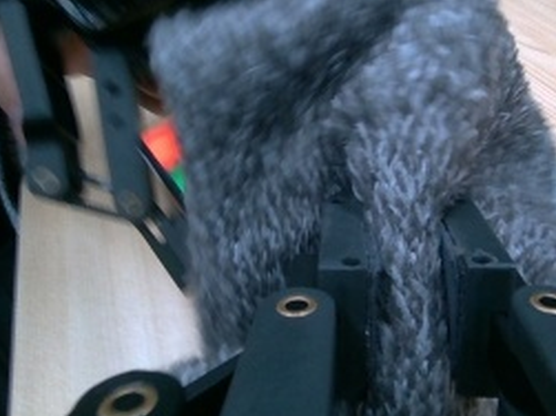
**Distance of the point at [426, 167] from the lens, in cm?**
8.3

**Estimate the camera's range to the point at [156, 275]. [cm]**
24.0

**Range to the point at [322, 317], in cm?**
6.6

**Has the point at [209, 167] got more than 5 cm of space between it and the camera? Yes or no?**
yes

